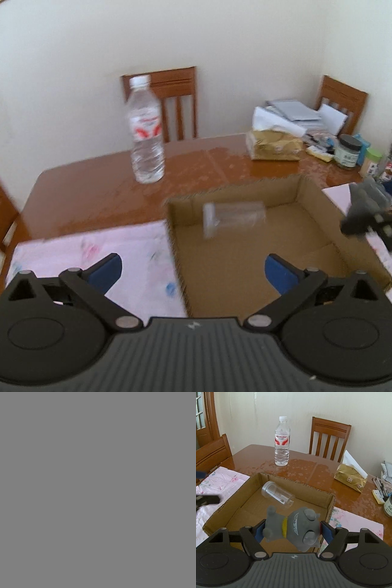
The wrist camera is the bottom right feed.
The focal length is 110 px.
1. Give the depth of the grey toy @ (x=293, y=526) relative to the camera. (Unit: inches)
roughly 4.2 inches
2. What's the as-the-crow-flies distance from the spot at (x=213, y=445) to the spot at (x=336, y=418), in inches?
roughly 41.6 inches
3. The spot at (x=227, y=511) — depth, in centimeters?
roughly 26.6 centimeters
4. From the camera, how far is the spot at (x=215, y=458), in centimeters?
roughly 53.2 centimeters
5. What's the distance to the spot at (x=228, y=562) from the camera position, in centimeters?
roughly 4.2 centimeters
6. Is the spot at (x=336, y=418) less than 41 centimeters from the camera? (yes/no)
no
